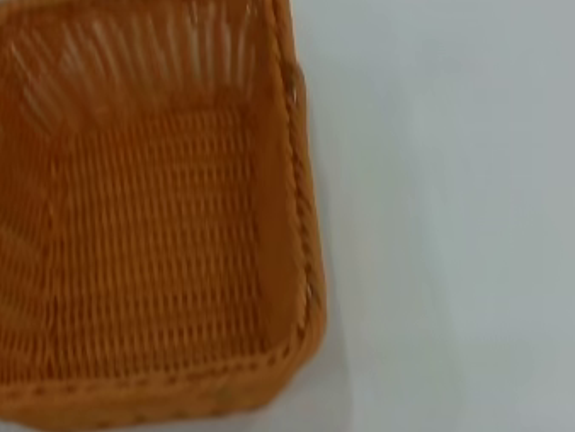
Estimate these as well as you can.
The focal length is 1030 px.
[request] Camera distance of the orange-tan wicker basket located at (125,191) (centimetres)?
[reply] approx. 63.6 centimeters
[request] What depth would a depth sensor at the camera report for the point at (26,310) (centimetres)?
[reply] approx. 56.9 centimeters
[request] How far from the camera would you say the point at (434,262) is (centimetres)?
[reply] approx. 58.5 centimeters
